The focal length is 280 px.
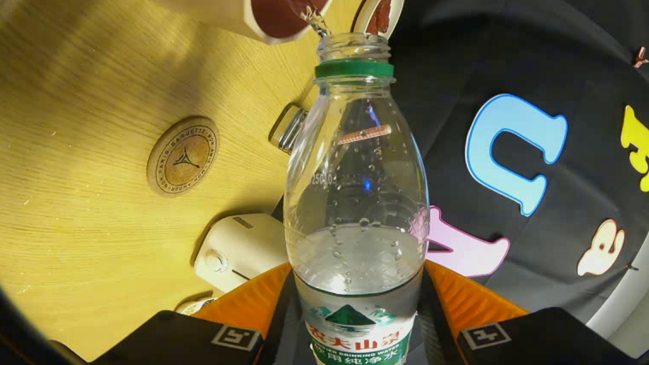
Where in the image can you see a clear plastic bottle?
[355, 186]

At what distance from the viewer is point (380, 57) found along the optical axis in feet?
0.31

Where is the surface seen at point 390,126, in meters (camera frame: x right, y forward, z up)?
(0.023, 0.095, 0.023)

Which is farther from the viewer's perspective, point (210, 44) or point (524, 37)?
point (524, 37)

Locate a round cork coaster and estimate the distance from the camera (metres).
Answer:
[181,156], 0.252 metres

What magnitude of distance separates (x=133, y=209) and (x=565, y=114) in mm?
1005

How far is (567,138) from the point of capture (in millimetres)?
591

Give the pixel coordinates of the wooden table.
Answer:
(62, 83)

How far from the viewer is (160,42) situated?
15.5cm

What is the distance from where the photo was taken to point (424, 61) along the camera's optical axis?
2.167 ft

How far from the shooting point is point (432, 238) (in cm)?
66.3

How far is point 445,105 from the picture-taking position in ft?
2.14

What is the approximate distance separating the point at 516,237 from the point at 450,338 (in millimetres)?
743

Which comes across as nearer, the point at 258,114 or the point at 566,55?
the point at 258,114

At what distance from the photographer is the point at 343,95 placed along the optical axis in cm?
9.6

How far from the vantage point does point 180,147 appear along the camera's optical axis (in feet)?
0.80

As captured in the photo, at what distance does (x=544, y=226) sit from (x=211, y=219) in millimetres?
816

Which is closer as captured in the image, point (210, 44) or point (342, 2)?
point (210, 44)

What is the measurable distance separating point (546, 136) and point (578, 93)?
0.809 feet

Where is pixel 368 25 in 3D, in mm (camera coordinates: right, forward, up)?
(73, 435, 330)
